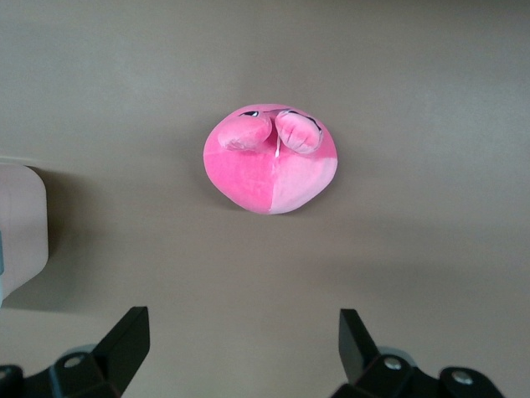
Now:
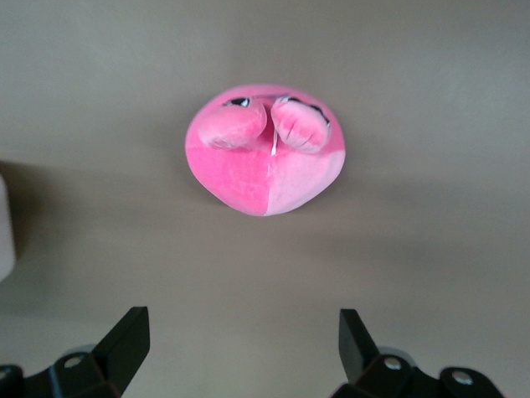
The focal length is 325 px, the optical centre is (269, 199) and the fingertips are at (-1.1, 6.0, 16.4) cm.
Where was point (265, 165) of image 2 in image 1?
[270, 165]
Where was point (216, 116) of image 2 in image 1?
[233, 123]
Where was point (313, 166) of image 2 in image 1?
[309, 168]
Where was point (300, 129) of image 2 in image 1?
[297, 133]
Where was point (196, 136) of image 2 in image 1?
[214, 143]
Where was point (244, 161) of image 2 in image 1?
[253, 162]
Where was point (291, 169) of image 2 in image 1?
[292, 169]
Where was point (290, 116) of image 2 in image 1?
[290, 123]
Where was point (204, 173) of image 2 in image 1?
[219, 176]
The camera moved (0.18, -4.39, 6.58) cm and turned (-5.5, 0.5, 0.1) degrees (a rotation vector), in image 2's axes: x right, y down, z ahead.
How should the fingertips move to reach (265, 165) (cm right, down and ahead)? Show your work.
Match in image 1: (270, 165)
Lens distortion: small
With the camera's turn undone = (270, 165) rotated by (5.5, -0.5, -0.1) degrees = (267, 133)
Parallax in y = 133 - 165 = -32 px
Pixels from centre = 133 - 199 = -66 px
Depth = (focal length * move down - pixels from centre * move ahead) / parallax = (325 * (-4.39) - (-66) * 6.58) / (-32) = (-1426.75 - (-434.28)) / (-32) = -992.47 / (-32) = 31.0 cm
Right of the camera = (x - centre x) * depth / focal length = (265 - 269) * 31.0 / 325 = -0.4 cm
Down from the camera = (y - centre y) * depth / focal length = (165 - 199) * 31.0 / 325 = -3.2 cm
Offset = (right, down, depth) - fingertips = (-0.4, -3.2, 31.0) - (-1.1, 6.0, 16.4) = (0.7, -9.2, 14.6) cm
Would the fingertips close on that exact spot? no
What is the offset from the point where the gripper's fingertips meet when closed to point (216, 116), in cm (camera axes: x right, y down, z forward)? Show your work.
Match in image 1: (233, 123)
Lens distortion: small
With the camera's turn undone = (233, 123) rotated by (5.5, -0.5, -0.1) degrees = (229, 89)
Parallax in y = 89 - 116 = -27 px
Pixels from centre = 89 - 199 = -110 px
Depth = (focal length * move down - pixels from centre * move ahead) / parallax = (325 * (-4.39) - (-110) * 6.58) / (-27) = (-1426.75 - (-723.8)) / (-27) = -702.95 / (-27) = 26.0 cm
Right of the camera = (x - centre x) * depth / focal length = (216 - 269) * 26.0 / 325 = -4.2 cm
Down from the camera = (y - centre y) * depth / focal length = (116 - 199) * 26.0 / 325 = -6.6 cm
Offset = (right, down, depth) - fingertips = (-4.2, -6.6, 26.0) - (-1.1, 6.0, 16.4) = (-3.1, -12.6, 9.6) cm
Would the fingertips close on that exact spot? no
